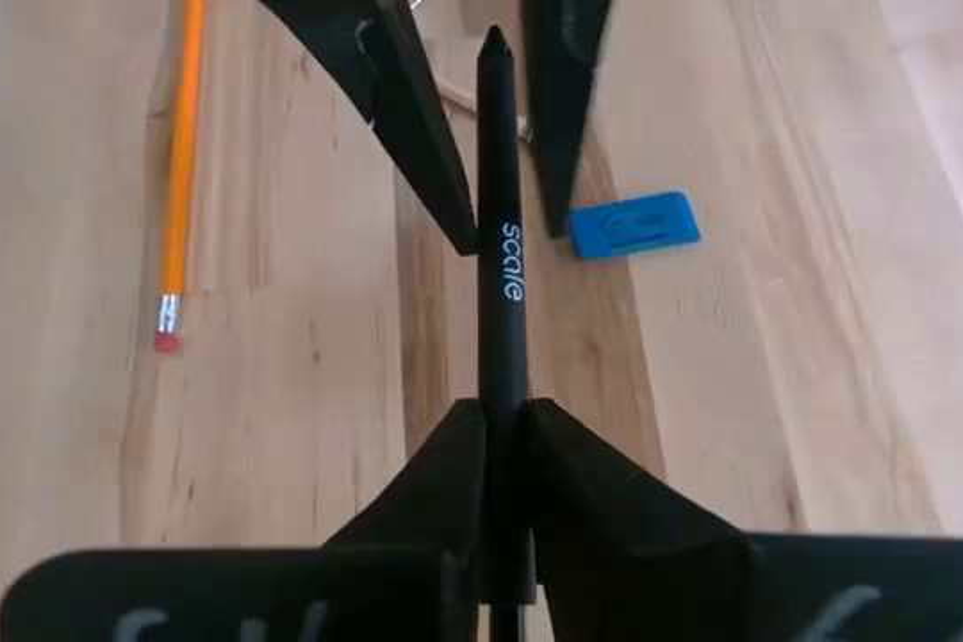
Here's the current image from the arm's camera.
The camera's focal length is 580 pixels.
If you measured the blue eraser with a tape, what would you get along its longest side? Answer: Roughly 48 mm
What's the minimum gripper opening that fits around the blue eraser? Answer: Roughly 20 mm
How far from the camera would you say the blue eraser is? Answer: Roughly 216 mm
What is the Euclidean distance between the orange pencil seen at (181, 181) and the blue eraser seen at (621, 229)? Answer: Roughly 172 mm
